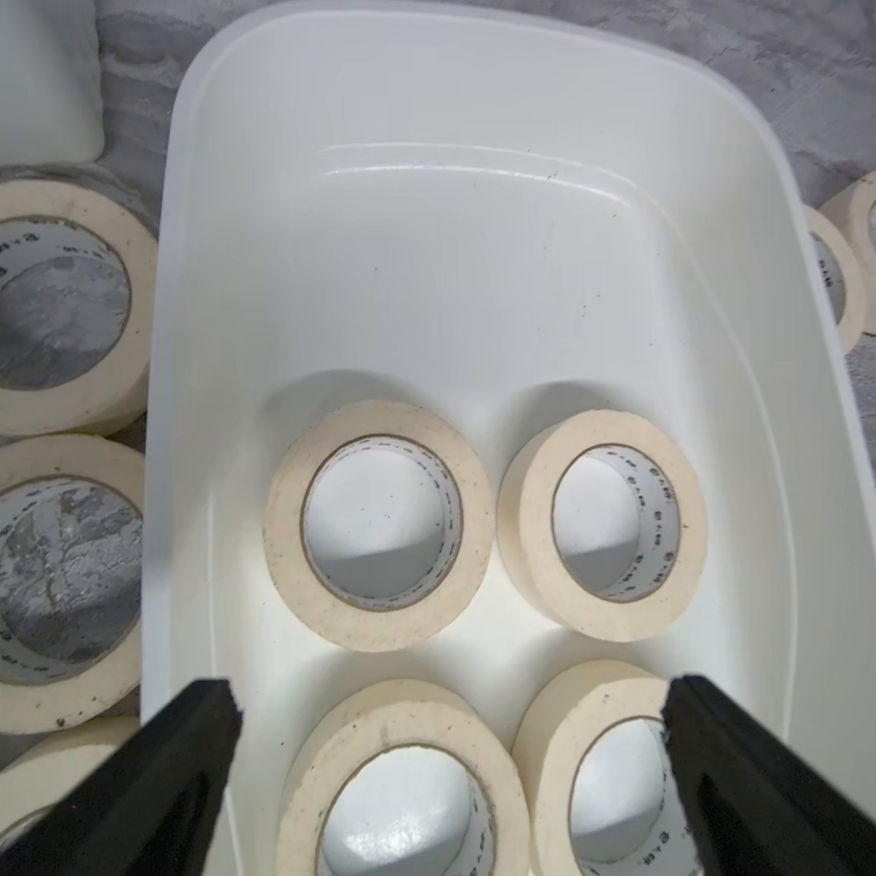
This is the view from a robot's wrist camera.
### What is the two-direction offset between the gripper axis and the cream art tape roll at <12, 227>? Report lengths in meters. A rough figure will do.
0.21 m to the left, 0.06 m up.

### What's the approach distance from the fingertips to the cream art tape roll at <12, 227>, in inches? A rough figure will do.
8 in.

